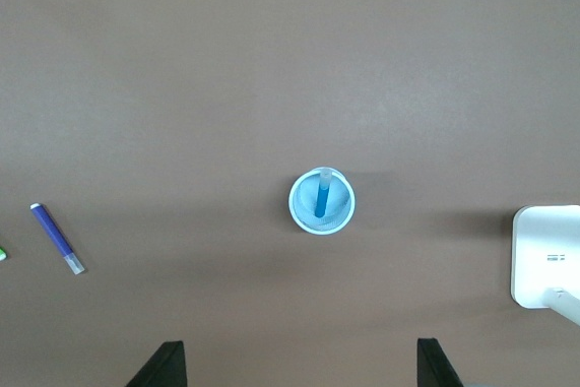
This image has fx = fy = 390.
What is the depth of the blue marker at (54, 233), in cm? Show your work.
True size ≈ 13.1 cm
Endpoints: (35, 204), (80, 272)
Apparent size = √((80 - 35)² + (272 - 204)²) = 82 px
Distance = focal length × true size / apparent size = 390 × 13.1 / 82 = 62.3 cm
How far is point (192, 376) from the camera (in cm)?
67.9
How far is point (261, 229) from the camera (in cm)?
64.0
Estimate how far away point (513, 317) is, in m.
0.65
